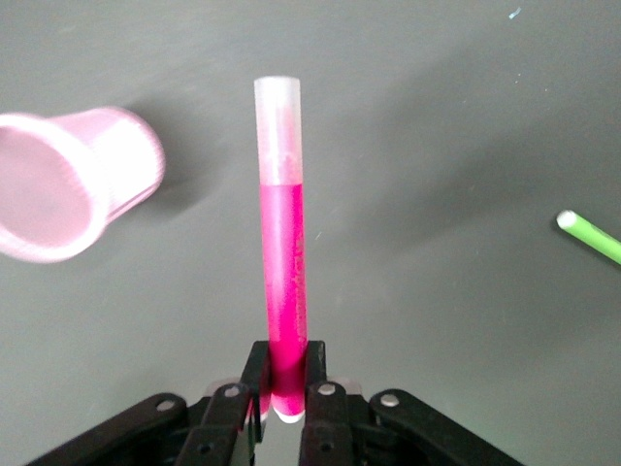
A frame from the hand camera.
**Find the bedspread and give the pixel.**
I'd need a view that shows the bedspread, and this one doesn't.

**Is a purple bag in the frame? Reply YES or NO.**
NO.

